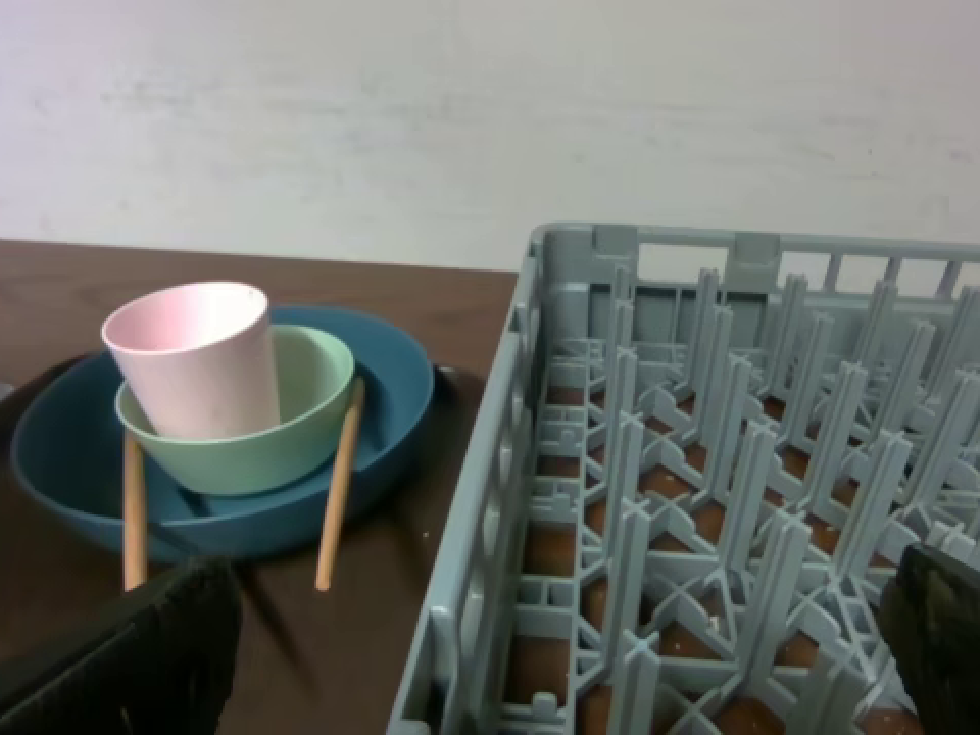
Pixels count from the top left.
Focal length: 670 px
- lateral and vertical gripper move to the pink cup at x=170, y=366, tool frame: left 17 cm; down 5 cm
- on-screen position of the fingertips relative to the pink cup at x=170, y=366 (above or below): below
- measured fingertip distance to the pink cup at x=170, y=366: 27 cm
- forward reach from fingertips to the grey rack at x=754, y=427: 16 cm
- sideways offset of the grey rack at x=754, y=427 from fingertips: right 8 cm
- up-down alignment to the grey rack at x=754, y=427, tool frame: down 6 cm
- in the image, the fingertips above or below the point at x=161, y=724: above
